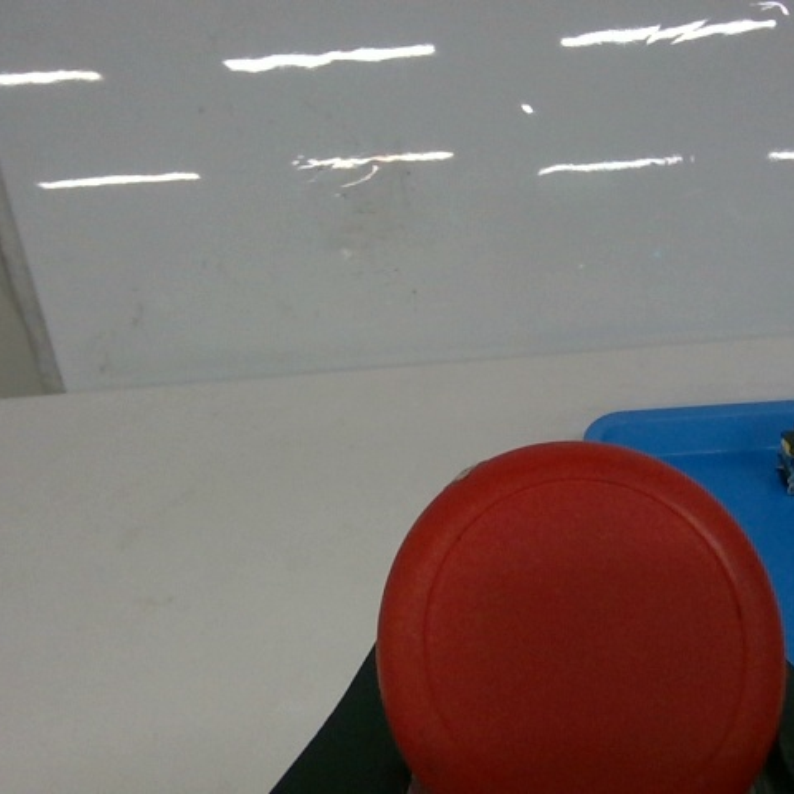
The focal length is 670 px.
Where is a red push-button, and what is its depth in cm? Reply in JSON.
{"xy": [579, 621], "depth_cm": 6.3}
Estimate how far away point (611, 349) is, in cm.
63.7
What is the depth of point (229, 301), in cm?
62.7
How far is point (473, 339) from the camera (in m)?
0.650
